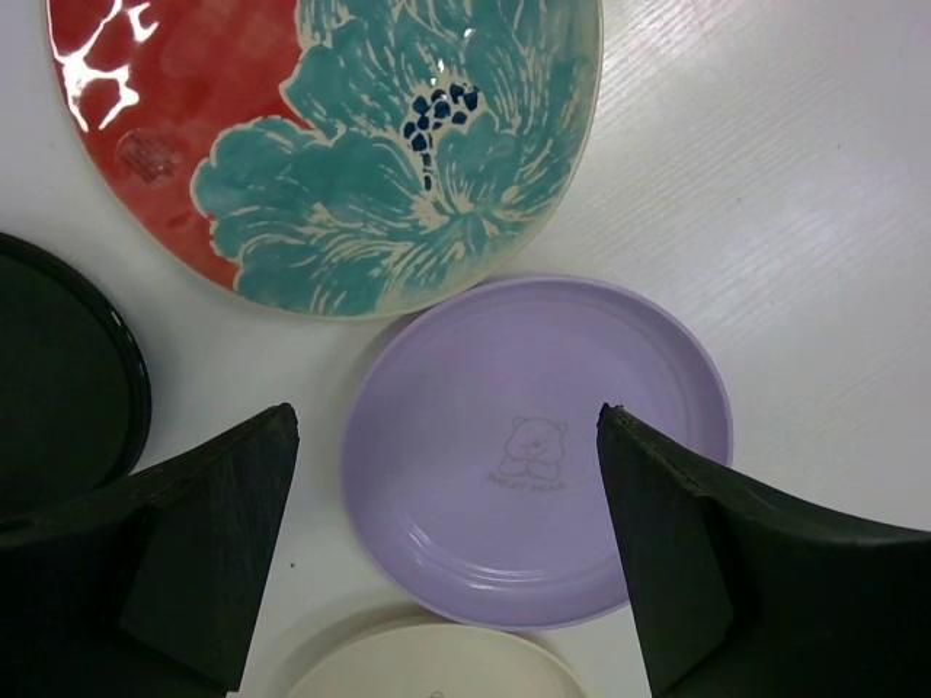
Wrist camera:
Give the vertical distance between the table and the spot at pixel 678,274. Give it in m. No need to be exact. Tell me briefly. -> Its height is 0.00 meters.
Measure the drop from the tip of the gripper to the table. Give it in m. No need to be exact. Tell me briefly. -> The tips are 0.14 meters up.
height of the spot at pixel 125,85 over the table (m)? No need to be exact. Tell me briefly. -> Its height is 0.02 meters.
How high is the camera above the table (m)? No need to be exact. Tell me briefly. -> The camera is at 0.28 meters.
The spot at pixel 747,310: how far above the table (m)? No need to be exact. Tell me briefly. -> Its height is 0.00 meters.
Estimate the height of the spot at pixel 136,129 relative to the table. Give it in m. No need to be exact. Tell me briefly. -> It's 0.02 meters up.
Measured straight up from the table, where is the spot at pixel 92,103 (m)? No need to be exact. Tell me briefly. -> Its height is 0.02 meters.
